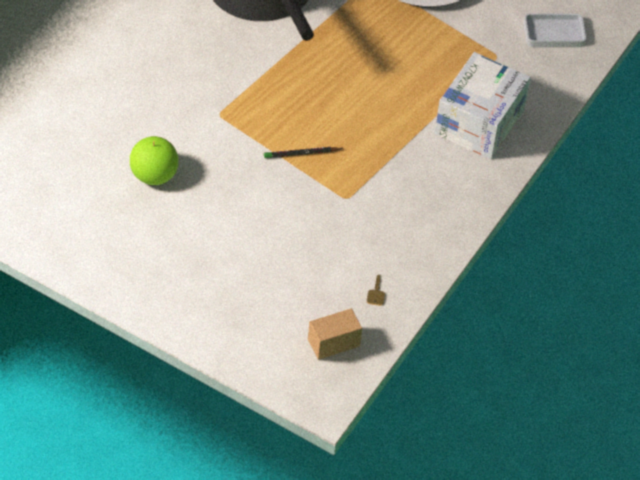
In camera coordinates, the pencil at [300, 152] has a depth of 359 cm.
In camera coordinates, the box at [334, 333] has a depth of 332 cm.
In camera coordinates, the tray at [554, 30] has a depth of 381 cm.
In camera coordinates, the spot at pixel [219, 244] has a depth of 348 cm.
